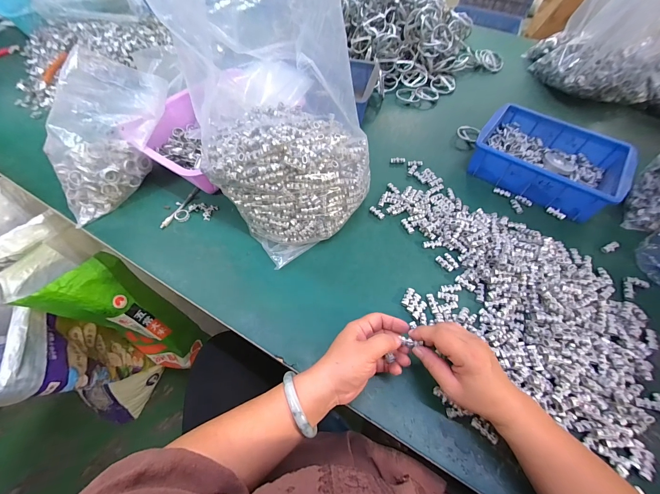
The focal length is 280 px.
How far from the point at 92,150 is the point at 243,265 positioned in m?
0.328

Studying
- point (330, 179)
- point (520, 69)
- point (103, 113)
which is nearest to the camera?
point (330, 179)

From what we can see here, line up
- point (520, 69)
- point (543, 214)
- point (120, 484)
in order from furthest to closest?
point (520, 69)
point (543, 214)
point (120, 484)

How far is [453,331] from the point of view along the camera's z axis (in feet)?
1.029

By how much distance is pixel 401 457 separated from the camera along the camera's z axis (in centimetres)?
32.8

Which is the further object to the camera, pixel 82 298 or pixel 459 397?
pixel 82 298

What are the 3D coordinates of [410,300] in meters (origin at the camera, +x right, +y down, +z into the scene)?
(0.118, 0.078, 0.412)

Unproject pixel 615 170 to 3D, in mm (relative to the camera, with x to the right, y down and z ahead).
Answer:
(499, -134, 492)

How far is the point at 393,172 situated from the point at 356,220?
0.149m

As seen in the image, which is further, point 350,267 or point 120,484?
point 350,267

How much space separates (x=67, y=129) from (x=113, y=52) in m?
0.409

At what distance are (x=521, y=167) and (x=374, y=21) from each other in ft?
1.769

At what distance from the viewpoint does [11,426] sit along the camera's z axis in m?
0.895

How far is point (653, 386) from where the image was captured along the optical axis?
352 millimetres

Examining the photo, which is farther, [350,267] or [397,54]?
[397,54]

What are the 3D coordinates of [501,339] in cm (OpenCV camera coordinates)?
(22.5, 12.1, 37.0)

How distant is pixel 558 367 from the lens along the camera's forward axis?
349mm

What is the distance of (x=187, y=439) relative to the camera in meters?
0.274

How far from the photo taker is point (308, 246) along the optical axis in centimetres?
46.9

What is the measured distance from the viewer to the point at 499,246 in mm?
441

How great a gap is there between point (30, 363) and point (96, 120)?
49.8cm

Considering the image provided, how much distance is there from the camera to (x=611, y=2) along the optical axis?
23.97 inches

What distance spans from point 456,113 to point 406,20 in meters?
0.277
